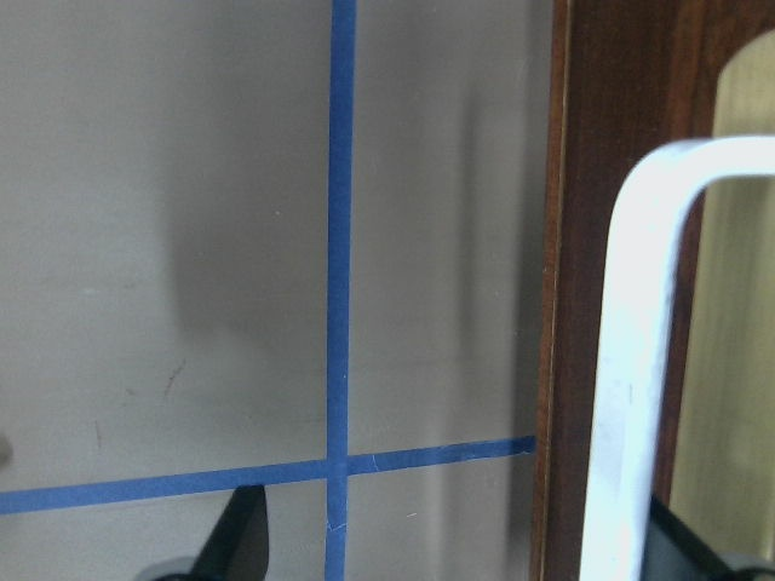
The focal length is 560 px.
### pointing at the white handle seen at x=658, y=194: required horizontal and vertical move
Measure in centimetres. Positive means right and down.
(4.6, -8.3)

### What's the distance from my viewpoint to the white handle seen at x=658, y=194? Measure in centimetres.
12.3

